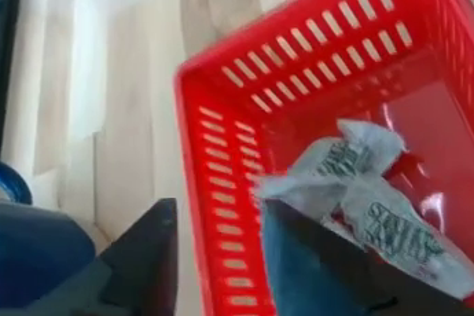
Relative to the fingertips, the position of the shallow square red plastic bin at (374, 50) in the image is higher.
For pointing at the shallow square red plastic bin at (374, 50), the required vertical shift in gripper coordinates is up.
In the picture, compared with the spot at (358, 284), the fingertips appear higher.
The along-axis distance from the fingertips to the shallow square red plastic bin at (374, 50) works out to 9.8 cm.
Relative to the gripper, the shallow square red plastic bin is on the right.
